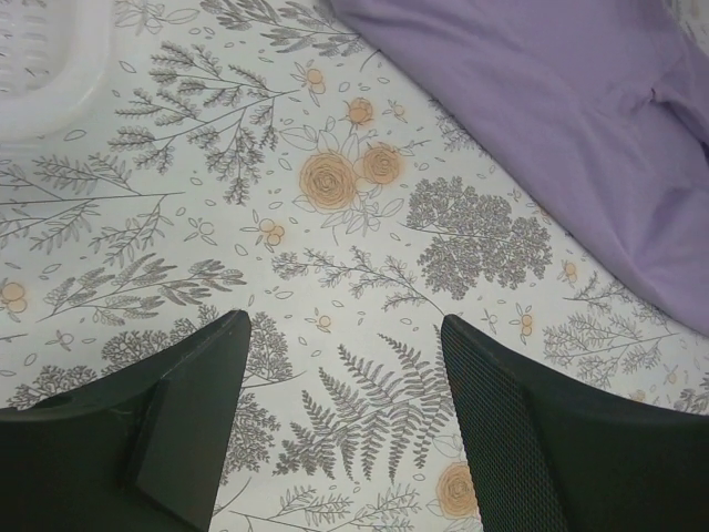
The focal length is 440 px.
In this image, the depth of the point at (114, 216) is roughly 24.8 cm.
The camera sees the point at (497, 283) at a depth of 32.9 cm.
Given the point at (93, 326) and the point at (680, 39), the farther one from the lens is the point at (680, 39).
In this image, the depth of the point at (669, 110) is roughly 39.8 cm.
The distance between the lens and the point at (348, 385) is 28.7 cm.
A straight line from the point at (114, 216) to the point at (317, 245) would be 12.1 cm long.
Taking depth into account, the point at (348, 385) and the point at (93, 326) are 15.7 cm apart.
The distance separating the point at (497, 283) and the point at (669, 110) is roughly 25.3 cm.
